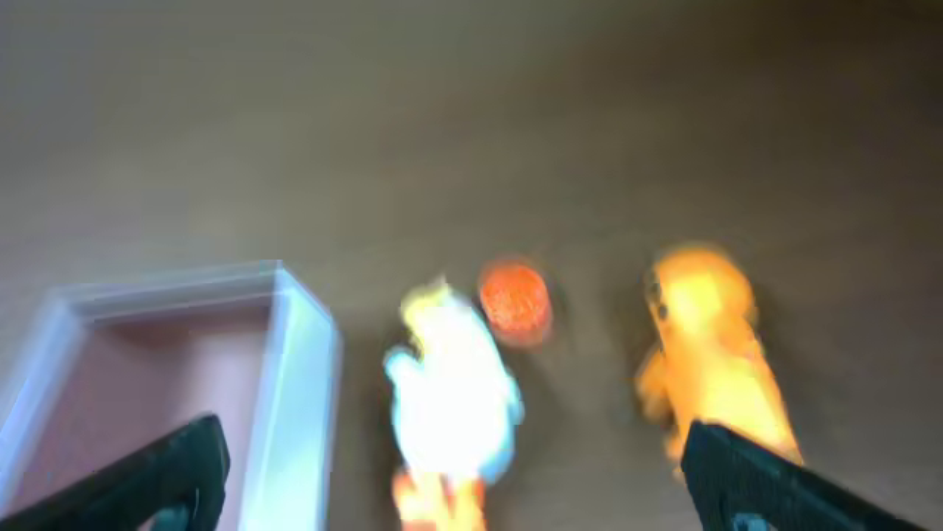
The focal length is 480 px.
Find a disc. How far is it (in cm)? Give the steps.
Location: (514, 298)
Endpoints: (503, 262), (531, 346)
Apparent span = sqrt((531 - 503)**2 + (346 - 262)**2) = 89 px
Real span ~ 6.9 cm
Depth = focal length * real span / apparent span = 480 * 6.9 / 89 = 37.2 cm
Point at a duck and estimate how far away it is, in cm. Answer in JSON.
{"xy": [454, 391], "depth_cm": 30.5}
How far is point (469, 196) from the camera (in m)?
0.446
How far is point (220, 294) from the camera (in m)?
0.335
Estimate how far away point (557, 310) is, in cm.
37.8
